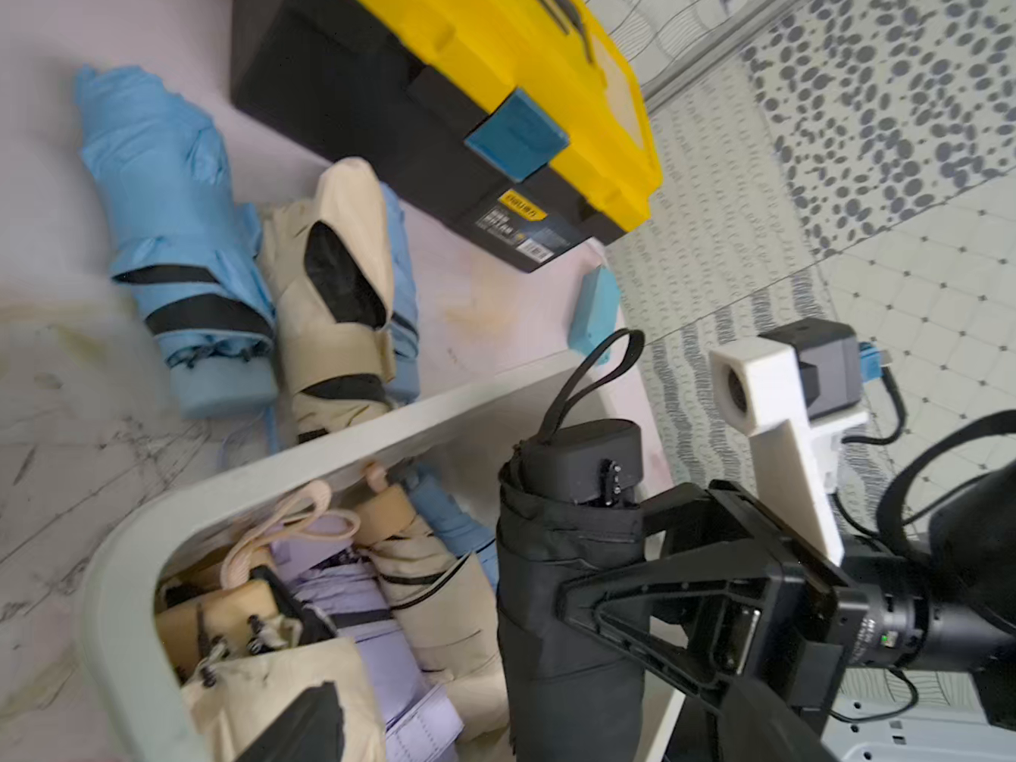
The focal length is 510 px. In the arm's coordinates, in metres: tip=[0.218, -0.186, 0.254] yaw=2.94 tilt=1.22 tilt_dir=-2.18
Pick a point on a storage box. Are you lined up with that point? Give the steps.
Storage box: at (127, 565)
Spot straight below the gripper: (146, 752)
Error right in the image ~ -0.055 m
Error up in the image ~ 0.033 m
Image right, in the arm's axes = (cos(yaw), sin(yaw)) = (cos(2.94), sin(2.94)) = (-0.980, 0.200)
Image up, in the arm's axes = (-sin(yaw), cos(yaw)) = (-0.200, -0.980)
Move = error right * image right + error up * image up = -0.055 * (-0.980, 0.200) + 0.033 * (-0.200, -0.980) = (0.047, -0.043) m
New position = tip + move = (0.218, -0.186) + (0.047, -0.043) = (0.265, -0.229) m
Length of the move = sqrt(0.047**2 + (-0.043)**2) = 0.064 m
Lined up (within 0.02 m)? 0.064 >= 0.02, so no
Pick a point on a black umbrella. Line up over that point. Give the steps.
Black umbrella: at (563, 692)
Spot straight below the gripper: (146, 752)
Error right in the image ~ 0.099 m
Error up in the image ~ 0.017 m
Image right, in the arm's axes = (cos(yaw), sin(yaw)) = (cos(2.94), sin(2.94)) = (-0.980, 0.200)
Image up, in the arm's axes = (-sin(yaw), cos(yaw)) = (-0.200, -0.980)
Move = error right * image right + error up * image up = 0.099 * (-0.980, 0.200) + 0.017 * (-0.200, -0.980) = (-0.100, 0.003) m
New position = tip + move = (0.218, -0.186) + (-0.100, 0.003) = (0.118, -0.183) m
Length of the move = sqrt((-0.100)**2 + 0.003**2) = 0.100 m
Lined up to begin with (within 0.02 m)? 0.100 >= 0.02, so no
